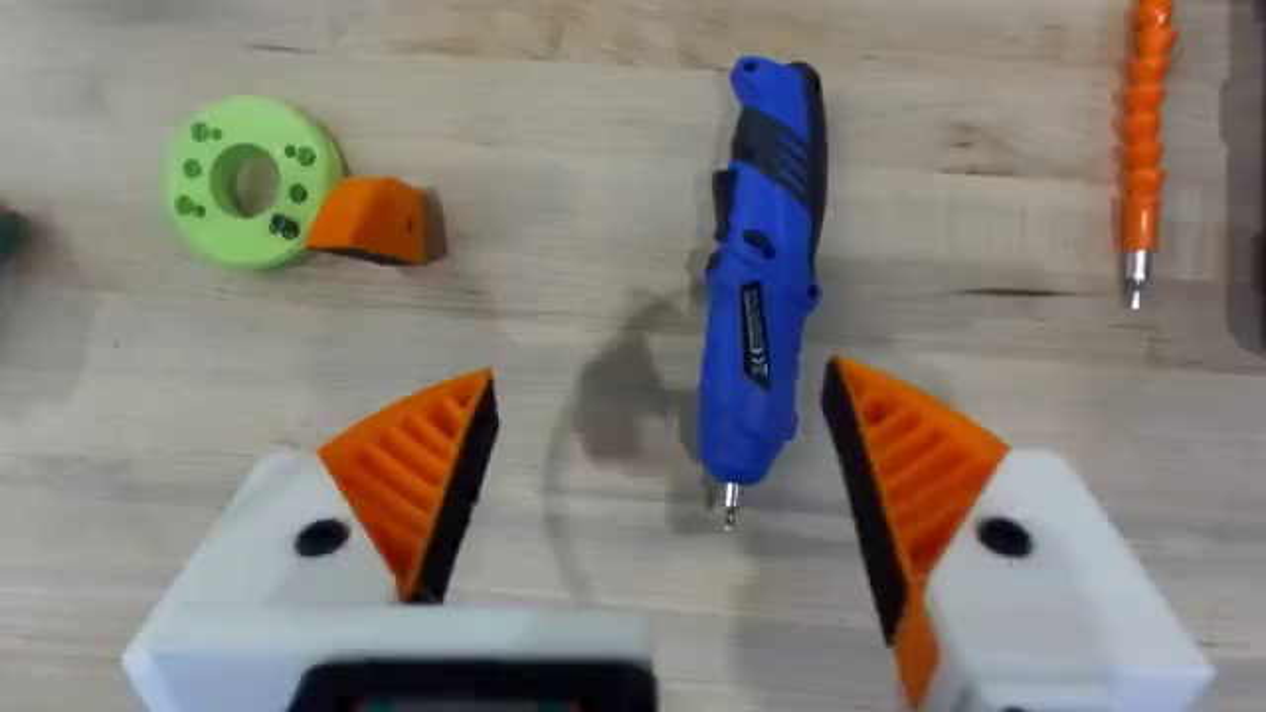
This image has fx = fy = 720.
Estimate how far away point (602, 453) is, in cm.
38.5
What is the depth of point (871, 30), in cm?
37.5
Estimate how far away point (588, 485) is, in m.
0.386
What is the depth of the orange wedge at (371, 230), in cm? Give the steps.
Real size ≈ 3.8 cm
Opposite edges: (369, 260), (375, 177)
Apparent size = √((375 - 369)² + (260 - 177)²) = 83 px
Depth = focal length × real size / apparent size = 720 × 3.8 / 83 = 33.0 cm
